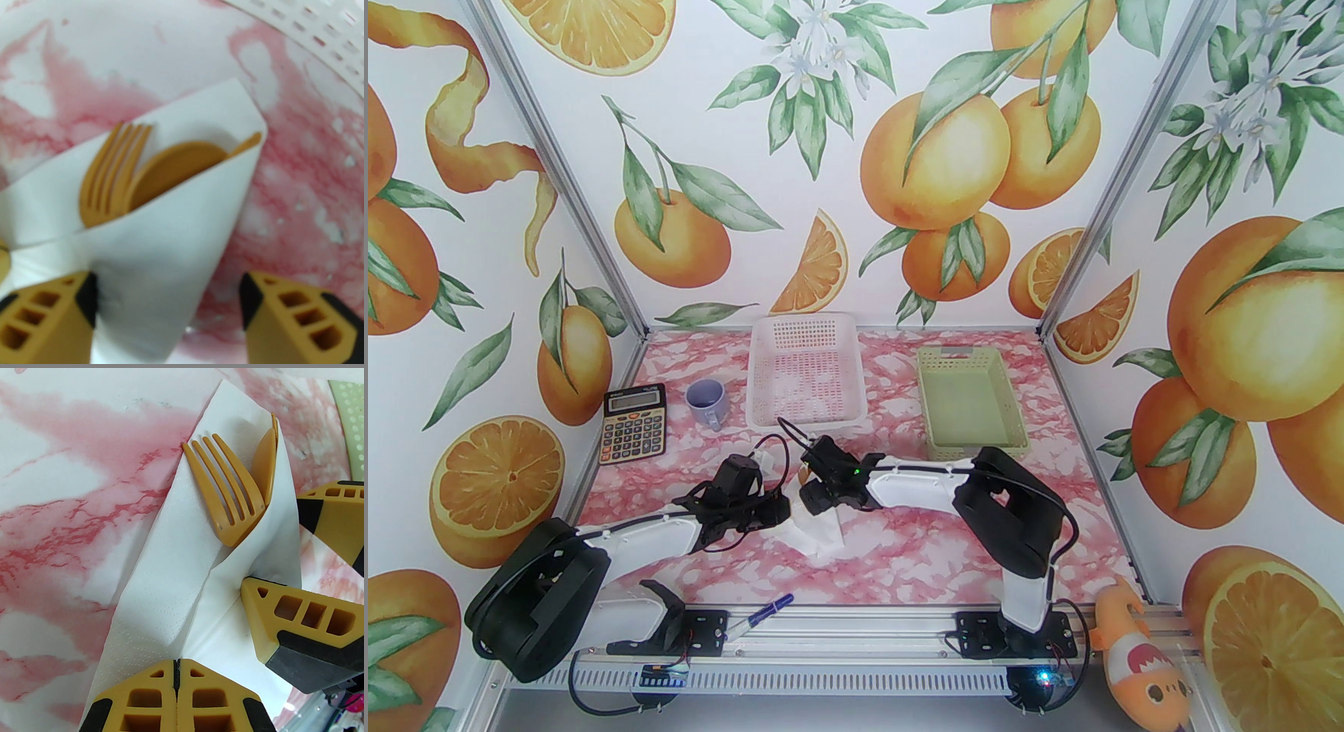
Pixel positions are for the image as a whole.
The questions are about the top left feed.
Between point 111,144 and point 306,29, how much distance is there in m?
0.099

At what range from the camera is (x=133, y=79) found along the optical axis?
0.316 ft

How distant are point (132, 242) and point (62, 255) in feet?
0.134

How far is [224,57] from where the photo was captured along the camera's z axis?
96 mm

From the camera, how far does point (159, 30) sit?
9.6 centimetres

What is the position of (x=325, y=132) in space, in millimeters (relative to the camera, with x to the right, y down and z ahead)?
(70, -23, 97)

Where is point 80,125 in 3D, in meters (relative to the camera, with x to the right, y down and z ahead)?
(-0.045, -0.025, 0.096)

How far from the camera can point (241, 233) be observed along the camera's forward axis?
9.7cm

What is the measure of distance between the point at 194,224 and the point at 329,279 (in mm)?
85

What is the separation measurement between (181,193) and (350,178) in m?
0.088

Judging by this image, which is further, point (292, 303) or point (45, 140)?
point (45, 140)

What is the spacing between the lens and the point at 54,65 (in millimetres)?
96

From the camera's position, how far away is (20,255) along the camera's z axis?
9.5 centimetres

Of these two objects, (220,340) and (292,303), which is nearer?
(292,303)

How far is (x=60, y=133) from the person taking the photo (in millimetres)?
96

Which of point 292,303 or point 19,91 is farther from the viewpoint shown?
point 19,91

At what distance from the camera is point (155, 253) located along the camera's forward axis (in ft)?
0.261

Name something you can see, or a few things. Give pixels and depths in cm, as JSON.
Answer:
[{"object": "white basket", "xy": [347, 53], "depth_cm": 6.7}]
